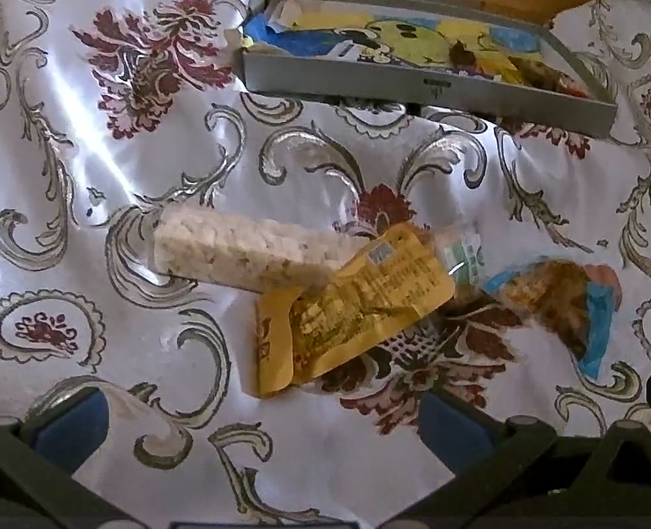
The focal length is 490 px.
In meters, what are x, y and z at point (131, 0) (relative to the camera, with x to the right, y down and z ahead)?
(-0.178, -0.256, 0.391)

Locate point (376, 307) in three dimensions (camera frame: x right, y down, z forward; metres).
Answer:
(0.025, 0.021, 0.233)

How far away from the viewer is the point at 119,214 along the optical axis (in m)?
0.280

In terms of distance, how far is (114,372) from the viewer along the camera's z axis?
8.38 inches

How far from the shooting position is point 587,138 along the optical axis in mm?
365

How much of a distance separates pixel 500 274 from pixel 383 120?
0.129m

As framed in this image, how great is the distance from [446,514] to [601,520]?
0.082 ft

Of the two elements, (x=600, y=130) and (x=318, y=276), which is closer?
(x=318, y=276)

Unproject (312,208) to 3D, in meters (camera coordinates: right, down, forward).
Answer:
(-0.008, -0.038, 0.327)

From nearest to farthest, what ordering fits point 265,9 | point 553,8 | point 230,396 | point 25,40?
point 230,396 → point 25,40 → point 265,9 → point 553,8

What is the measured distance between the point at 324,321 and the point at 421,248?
60 mm

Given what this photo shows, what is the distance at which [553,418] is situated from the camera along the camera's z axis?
221mm

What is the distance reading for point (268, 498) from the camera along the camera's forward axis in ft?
0.567

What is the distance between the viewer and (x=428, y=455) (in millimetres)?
196

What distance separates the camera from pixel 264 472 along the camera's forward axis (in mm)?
184

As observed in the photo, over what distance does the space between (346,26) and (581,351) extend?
18.14 inches

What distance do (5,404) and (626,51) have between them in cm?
66.8

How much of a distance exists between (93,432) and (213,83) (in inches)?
13.31

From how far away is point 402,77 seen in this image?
15.15 inches

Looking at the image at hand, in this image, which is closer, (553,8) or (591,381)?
(591,381)

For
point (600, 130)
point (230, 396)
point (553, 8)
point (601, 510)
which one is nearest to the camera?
point (601, 510)

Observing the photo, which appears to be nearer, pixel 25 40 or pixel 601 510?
pixel 601 510

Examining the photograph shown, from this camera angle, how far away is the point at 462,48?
19.44 inches
